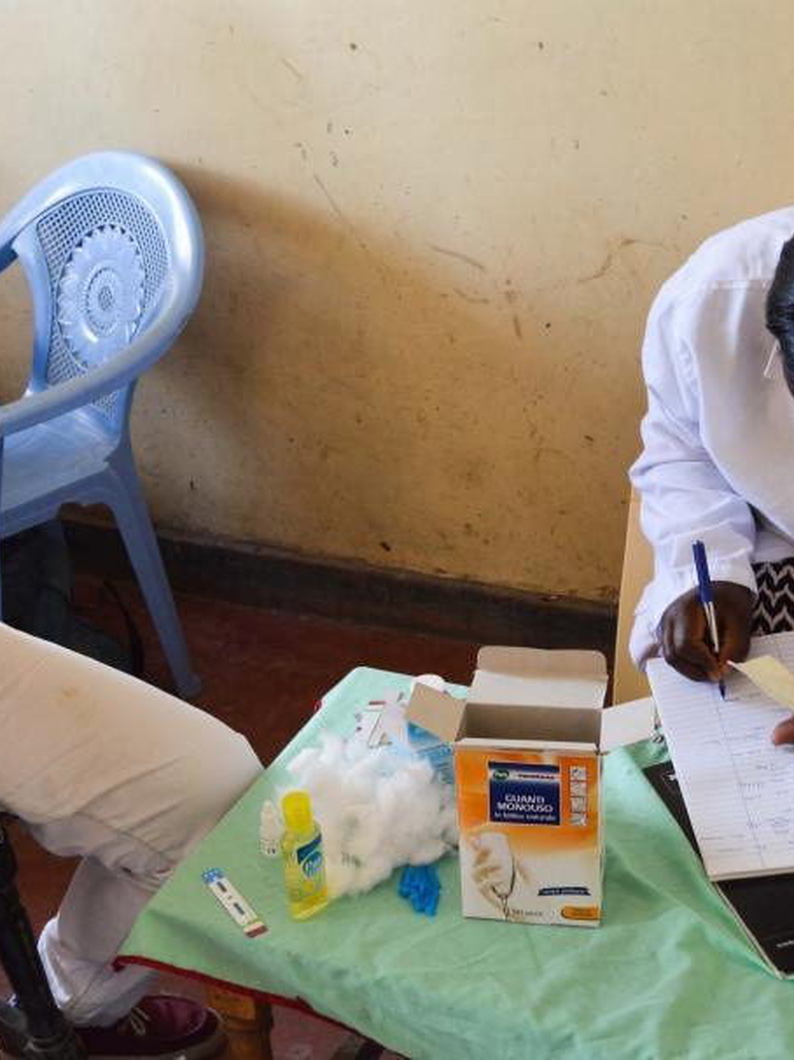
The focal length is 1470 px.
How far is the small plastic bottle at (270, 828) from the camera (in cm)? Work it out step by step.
Edges: (272, 800), (269, 856)
Actual span ≈ 5.6 cm
Apparent span = √((272 − 269)² + (856 − 800)²) = 56 px
Depth = focal length × actual span / apparent span = 1470 × 5.6 / 56 = 147.0 cm
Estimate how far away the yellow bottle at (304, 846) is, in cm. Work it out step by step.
Edges: (292, 789), (311, 916)
Actual span ≈ 12.1 cm
Apparent span = √((311 − 292)² + (916 − 789)²) = 128 px
Depth = focal length × actual span / apparent span = 1470 × 12.1 / 128 = 139.0 cm
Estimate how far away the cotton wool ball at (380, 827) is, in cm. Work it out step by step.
Edges: (326, 738), (385, 880)
Actual span ≈ 14.9 cm
Apparent span = √((385 − 326)² + (880 − 738)²) = 154 px
Depth = focal length × actual span / apparent span = 1470 × 14.9 / 154 = 142.2 cm
